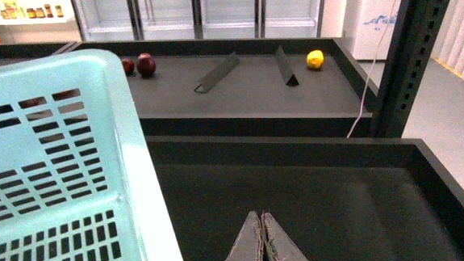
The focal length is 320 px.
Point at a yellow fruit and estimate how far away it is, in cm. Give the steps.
Position in the image: (315, 59)
Opposite edges: (315, 49), (315, 69)
Size in pixels = 69 − 49 = 20 px
Real size ≈ 7.8 cm
Depth = focal length × real size / size in pixels = 320 × 7.8 / 20 = 124.8 cm
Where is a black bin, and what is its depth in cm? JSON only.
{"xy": [427, 198], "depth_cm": 66.4}
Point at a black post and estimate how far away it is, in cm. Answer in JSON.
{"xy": [415, 35], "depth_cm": 59.5}
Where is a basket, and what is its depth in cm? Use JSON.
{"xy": [56, 198], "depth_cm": 35.9}
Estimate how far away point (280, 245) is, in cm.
8.1
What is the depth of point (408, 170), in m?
0.730
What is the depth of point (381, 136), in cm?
75.1
